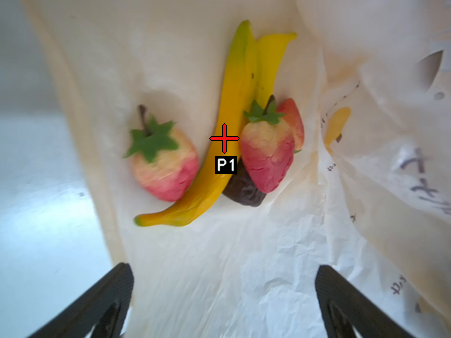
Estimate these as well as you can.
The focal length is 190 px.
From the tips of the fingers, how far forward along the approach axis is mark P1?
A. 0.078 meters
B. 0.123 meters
B
